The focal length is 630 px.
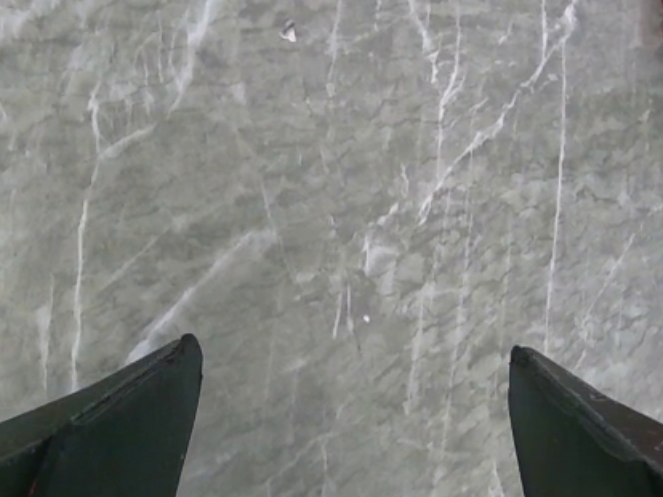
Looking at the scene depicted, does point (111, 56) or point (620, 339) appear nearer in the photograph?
point (111, 56)

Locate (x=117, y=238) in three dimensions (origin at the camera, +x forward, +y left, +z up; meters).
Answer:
(0.291, 0.096, 0.004)

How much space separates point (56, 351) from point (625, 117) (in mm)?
424

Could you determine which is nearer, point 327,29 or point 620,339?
point 327,29

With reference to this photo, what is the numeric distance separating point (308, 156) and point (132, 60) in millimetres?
97

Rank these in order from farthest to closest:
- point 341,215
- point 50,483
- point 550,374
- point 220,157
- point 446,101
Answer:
point 446,101, point 341,215, point 220,157, point 550,374, point 50,483

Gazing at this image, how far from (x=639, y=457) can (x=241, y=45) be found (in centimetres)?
29.8

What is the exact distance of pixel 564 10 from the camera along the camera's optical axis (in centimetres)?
45.4

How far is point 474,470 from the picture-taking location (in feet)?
1.201

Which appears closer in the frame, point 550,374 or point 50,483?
point 50,483

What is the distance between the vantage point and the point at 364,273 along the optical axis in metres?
0.348

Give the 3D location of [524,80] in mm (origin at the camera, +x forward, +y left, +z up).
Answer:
(426, -132, 114)

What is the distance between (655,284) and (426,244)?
221 millimetres

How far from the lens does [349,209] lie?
349 mm

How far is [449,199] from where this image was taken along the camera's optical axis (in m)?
0.382

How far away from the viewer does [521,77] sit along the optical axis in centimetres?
42.4

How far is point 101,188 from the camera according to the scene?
0.290 metres

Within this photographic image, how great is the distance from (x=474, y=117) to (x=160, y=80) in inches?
7.68

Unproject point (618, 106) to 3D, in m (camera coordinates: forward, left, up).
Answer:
(0.471, -0.221, 0.109)

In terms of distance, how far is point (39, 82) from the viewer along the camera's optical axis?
0.934 feet

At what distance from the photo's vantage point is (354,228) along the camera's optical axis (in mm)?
349

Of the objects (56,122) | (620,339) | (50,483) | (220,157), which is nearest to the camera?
(50,483)

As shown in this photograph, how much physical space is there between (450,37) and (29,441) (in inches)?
14.53
